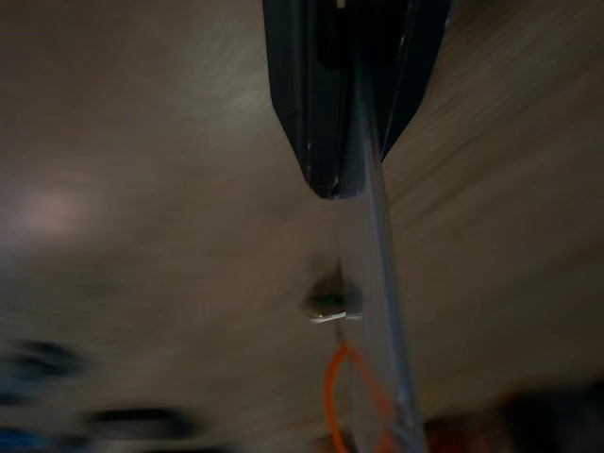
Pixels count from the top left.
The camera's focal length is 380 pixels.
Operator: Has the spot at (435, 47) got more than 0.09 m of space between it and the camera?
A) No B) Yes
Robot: A
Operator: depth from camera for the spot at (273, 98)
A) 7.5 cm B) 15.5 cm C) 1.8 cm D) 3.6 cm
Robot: A
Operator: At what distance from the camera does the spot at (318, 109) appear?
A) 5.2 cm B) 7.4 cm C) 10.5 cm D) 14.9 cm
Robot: B
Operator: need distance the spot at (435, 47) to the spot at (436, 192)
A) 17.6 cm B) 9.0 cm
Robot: A
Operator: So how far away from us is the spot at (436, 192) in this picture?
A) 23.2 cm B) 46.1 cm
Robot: A
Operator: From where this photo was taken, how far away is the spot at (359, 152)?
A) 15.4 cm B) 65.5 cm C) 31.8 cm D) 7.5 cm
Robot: D
